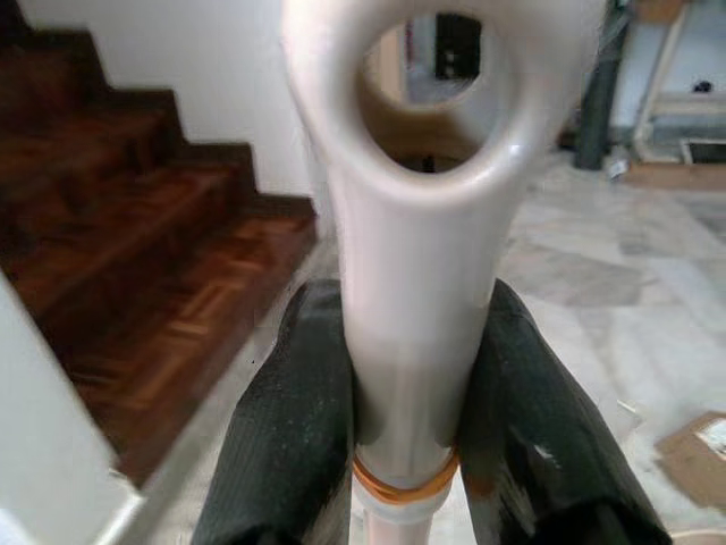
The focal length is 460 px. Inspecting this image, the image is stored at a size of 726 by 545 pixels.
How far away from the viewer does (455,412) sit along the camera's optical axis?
0.075 metres

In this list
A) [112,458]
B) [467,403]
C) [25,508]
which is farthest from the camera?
[112,458]

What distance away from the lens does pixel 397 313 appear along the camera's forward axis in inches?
2.38

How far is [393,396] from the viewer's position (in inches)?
2.75

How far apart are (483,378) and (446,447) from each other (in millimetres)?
20

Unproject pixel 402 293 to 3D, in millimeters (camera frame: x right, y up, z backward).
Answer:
(4, -3, -59)

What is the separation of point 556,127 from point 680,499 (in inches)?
40.83

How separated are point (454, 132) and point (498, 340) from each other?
3.1cm

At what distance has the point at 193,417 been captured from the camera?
3.058 feet

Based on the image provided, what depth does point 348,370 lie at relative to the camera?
68 mm

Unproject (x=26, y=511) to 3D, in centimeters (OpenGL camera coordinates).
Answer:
(-47.7, -33.4, -64.9)

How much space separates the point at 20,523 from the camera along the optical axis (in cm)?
67.0

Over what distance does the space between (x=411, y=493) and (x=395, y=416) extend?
0.026 metres

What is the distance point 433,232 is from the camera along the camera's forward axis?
2.15 inches

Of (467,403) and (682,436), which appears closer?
(467,403)

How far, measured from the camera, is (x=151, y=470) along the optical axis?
33.11 inches

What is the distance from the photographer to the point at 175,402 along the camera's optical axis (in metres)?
0.881

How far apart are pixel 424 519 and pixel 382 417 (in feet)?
0.122

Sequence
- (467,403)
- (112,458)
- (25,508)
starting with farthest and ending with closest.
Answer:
(112,458) > (25,508) > (467,403)

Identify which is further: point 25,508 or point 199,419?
point 199,419

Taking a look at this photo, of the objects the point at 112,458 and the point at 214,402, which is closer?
the point at 112,458

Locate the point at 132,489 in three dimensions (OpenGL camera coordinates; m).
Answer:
(-0.414, -0.382, -0.811)
